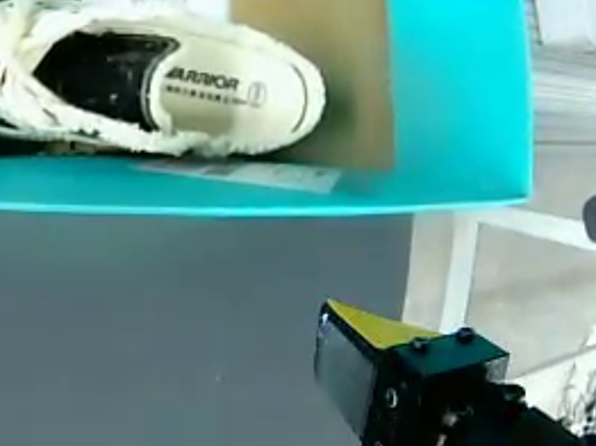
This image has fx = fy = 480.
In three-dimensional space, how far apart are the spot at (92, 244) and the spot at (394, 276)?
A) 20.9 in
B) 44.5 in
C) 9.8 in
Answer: C
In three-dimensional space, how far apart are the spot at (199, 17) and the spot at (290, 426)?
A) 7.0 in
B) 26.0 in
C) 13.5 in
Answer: C
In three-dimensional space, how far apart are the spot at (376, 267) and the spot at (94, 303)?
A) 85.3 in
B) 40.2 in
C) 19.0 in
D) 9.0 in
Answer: D
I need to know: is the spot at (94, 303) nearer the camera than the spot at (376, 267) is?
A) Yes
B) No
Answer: A
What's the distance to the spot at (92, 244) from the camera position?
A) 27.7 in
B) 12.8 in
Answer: B
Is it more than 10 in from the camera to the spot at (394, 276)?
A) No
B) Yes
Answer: B
